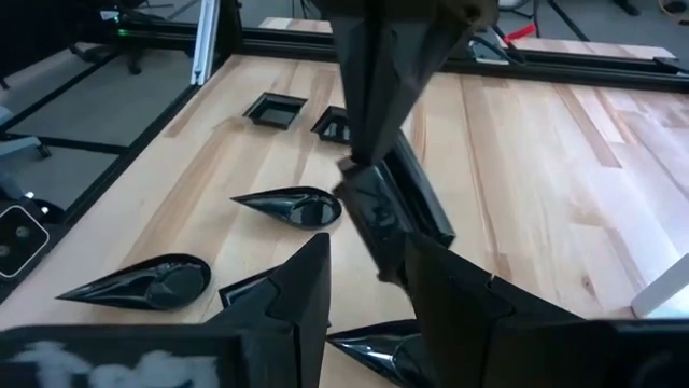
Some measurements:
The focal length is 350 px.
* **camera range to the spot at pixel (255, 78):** 52.4 cm
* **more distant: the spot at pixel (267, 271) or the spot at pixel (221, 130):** The spot at pixel (221, 130)
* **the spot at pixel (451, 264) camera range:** 8.1 cm
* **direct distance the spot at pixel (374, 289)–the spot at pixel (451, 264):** 20.3 cm
